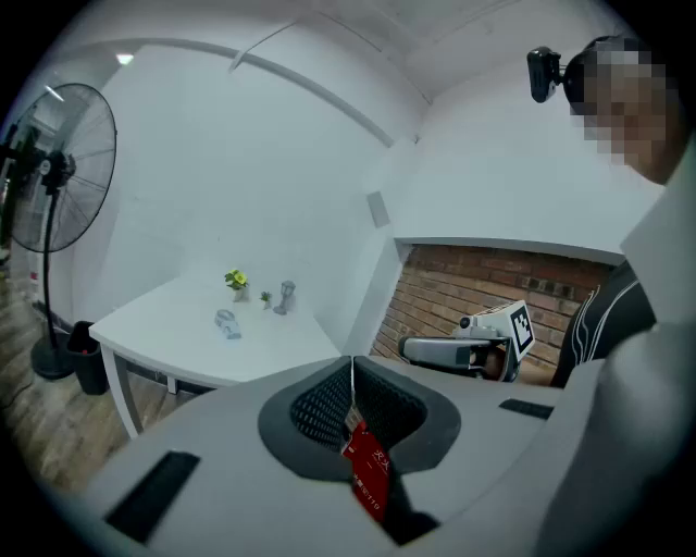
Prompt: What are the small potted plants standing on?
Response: They are standing on a white table against a white wall.

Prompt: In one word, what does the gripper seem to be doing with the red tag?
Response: Holding

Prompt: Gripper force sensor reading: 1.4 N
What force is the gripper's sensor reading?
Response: The gripper's force sensor reads 1.4 N.

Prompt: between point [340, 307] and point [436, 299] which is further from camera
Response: The more distant is point [340, 307].

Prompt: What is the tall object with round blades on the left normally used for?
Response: It is normally used to blow air and cool people or a room.

